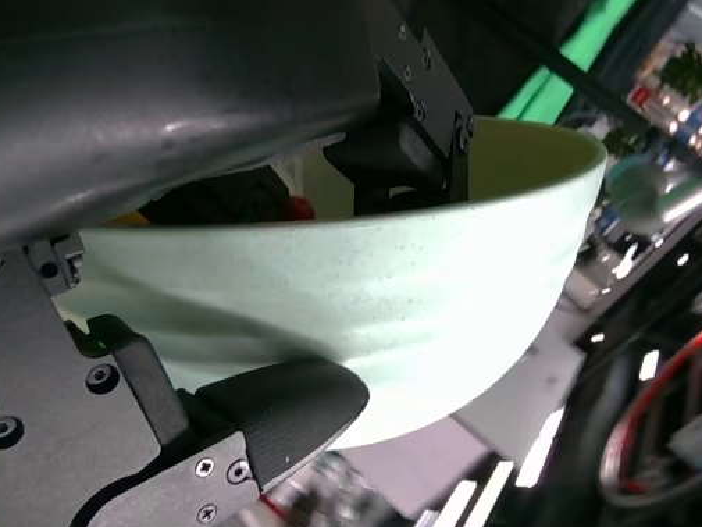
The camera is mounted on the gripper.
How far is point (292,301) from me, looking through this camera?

approximately 11.9 cm

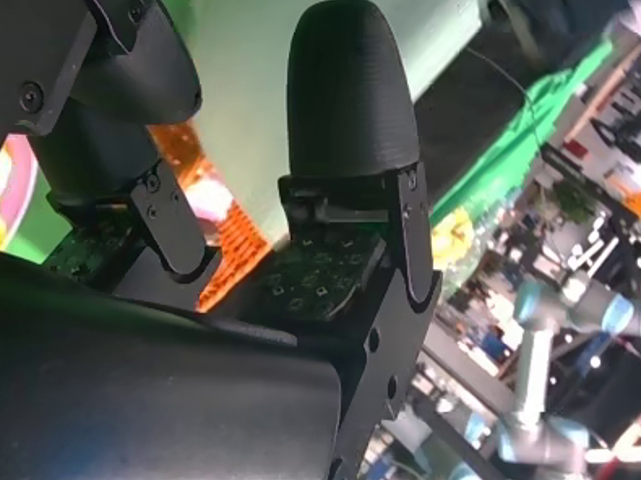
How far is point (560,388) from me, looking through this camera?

approximately 600.0 cm

